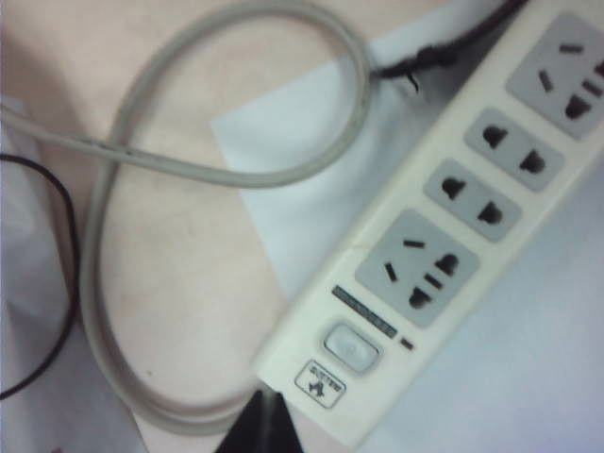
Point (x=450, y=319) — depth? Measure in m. 0.161 m
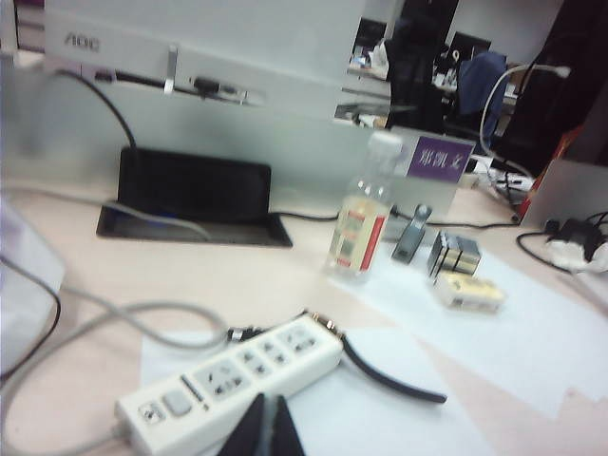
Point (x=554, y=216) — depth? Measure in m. 0.990 m
